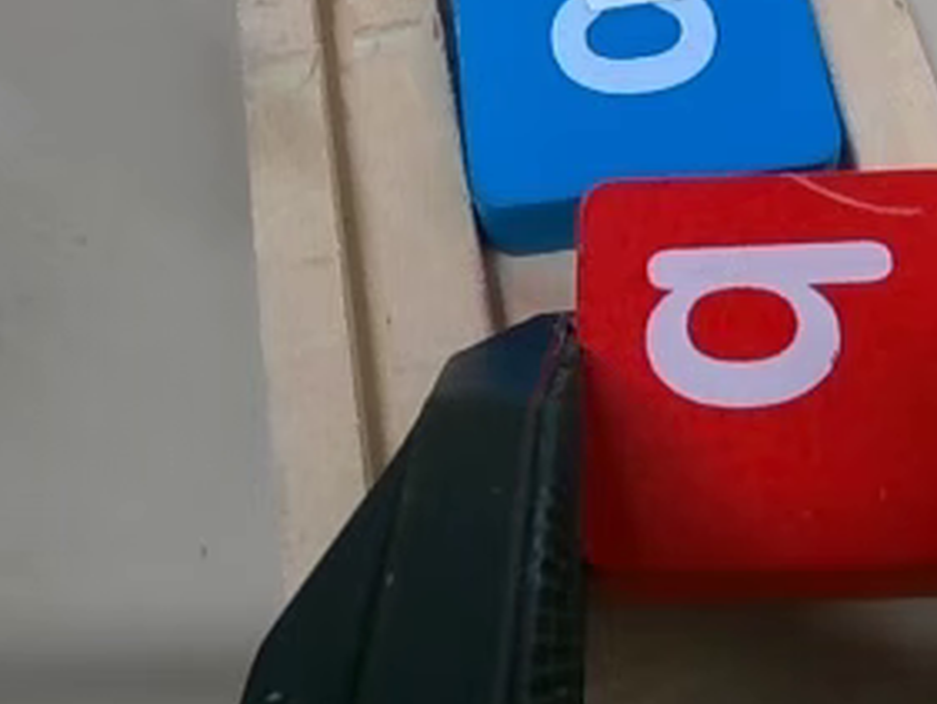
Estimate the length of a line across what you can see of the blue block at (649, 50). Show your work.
Actual size ~ 3.0 cm
Edge pixels: (462, 98), (811, 10)
Apparent size = sqrt((811 - 462)**2 + (98 - 10)**2) = 360 px
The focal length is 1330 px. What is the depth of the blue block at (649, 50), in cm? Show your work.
Depth = focal length * actual size / apparent size = 1330 * 3.0 / 360 = 11.1 cm
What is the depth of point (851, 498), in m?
0.09
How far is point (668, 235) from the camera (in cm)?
9.8
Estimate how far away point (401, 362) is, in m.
0.10
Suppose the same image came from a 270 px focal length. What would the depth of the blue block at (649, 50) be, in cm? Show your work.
Depth = focal length * actual size / apparent size = 270 * 3.0 / 360 = 2.2 cm
